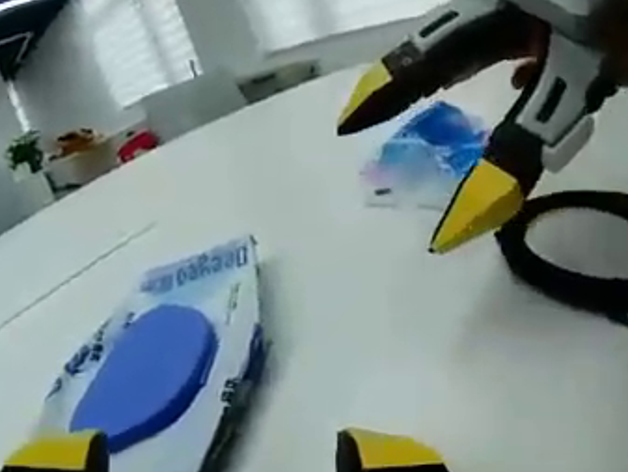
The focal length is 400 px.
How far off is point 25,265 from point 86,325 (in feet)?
0.94

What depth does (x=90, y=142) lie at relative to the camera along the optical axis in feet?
9.25

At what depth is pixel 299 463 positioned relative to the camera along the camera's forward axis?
0.14 metres

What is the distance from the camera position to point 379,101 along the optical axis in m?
0.21

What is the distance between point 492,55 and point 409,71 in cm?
5.2

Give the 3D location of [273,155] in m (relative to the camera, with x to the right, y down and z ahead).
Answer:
(-0.057, -0.116, 0.562)

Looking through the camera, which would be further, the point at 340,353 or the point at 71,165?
the point at 71,165

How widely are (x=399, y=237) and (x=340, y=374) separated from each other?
0.12 metres

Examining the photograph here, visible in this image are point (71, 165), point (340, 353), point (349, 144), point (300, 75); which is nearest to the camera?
point (340, 353)

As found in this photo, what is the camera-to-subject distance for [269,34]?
2.54 metres

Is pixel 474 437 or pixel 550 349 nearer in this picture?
pixel 474 437

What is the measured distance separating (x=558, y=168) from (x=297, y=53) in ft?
8.81

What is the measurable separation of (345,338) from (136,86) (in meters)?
4.15

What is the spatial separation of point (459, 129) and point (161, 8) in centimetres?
347.8

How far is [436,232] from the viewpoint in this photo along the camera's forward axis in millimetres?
171

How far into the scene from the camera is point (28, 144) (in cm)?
267.3

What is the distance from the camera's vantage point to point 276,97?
120.6 cm

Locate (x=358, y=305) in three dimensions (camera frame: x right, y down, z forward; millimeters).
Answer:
(26, 38, 218)

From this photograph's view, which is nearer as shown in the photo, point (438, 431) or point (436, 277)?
point (438, 431)

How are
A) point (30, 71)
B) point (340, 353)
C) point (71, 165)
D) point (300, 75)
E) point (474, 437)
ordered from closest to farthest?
point (474, 437), point (340, 353), point (300, 75), point (71, 165), point (30, 71)

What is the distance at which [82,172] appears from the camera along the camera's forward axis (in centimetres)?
274.8

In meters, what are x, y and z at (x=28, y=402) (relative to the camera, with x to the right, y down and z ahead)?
(-0.181, 0.110, 0.190)

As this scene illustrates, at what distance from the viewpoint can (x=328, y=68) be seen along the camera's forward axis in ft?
8.11
